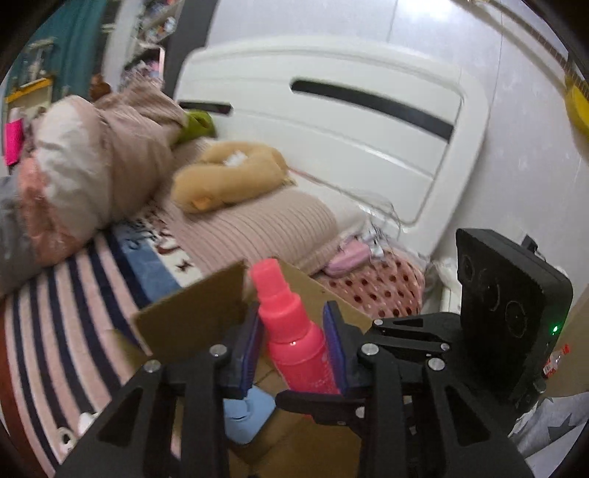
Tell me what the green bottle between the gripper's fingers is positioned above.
The bottle is pinkish-red, not green; it's above an open box.
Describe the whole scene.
A black robotic gripper is holding a pinkish-red bottle above an open cardboard box that has a light blue item inside. Behind it is a bed with a white headboard, a striped sheet, a bunched-up quilt, pillows and a tan plush toy.
For this image, determine the depth of the ribbed pink pillow at [258, 228]. Report lengths in cm. Roughly is fine. Write numbers in words.
Forty-two centimetres.
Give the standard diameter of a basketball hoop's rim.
A standard basketball rim is 18 inches (about 46 cm) in diameter.
Where along the depth axis is pixel [182, 114], counting from the camera in cm? Roughly is fine. Write numbers in words.
Fifty-two centimetres.
Estimate how far from the lens pixel [165, 104] is. Report lengths in cm. Roughly is fine. Write numbers in words.
Forty-six centimetres.
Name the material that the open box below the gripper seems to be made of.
Brown cardboard
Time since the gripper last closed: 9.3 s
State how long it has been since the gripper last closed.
It has been 9.3 seconds since the gripper last closed.
